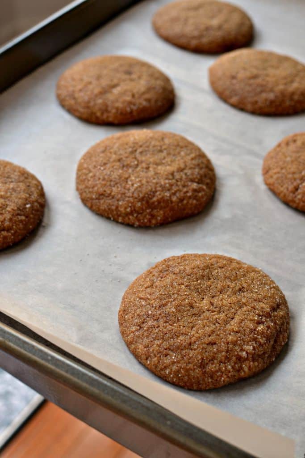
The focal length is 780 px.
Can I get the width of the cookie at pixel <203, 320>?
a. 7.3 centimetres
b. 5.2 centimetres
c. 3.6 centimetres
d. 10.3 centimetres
a.
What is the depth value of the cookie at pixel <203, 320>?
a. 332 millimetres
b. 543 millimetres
a.
